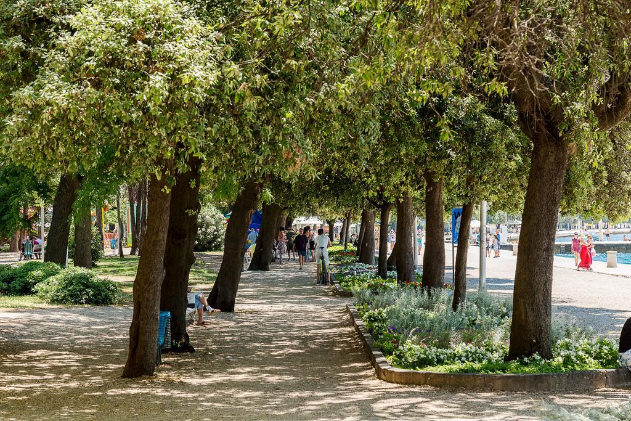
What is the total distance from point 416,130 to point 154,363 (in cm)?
596

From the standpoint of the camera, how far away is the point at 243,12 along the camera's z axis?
859cm

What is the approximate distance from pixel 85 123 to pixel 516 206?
18.2m

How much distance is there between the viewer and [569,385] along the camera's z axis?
8.42 meters

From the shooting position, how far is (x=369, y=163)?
1441 cm

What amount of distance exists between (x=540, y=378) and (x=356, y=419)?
8.41ft

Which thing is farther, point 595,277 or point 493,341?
point 595,277

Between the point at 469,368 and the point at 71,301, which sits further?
the point at 71,301

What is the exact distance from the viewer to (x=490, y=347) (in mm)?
10000

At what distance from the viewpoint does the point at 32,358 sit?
10.7 m

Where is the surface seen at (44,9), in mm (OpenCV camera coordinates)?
(-3201, -2374, 8578)

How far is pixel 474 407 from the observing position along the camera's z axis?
743 centimetres

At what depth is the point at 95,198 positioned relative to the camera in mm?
14000

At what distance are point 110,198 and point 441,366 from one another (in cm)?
892

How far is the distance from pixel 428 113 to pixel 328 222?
137 ft

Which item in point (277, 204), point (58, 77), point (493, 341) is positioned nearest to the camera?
point (58, 77)

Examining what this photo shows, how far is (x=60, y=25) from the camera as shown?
8.40 metres

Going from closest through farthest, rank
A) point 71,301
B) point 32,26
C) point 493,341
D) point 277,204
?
1. point 32,26
2. point 493,341
3. point 71,301
4. point 277,204

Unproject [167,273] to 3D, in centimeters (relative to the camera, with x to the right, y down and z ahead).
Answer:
(-233, 100, 1140)

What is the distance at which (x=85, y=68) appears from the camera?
7039 millimetres

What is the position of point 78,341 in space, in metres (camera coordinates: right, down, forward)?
(-4.03, 2.23, 12.35)

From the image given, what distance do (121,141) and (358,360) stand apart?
523 centimetres

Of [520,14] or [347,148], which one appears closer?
[520,14]
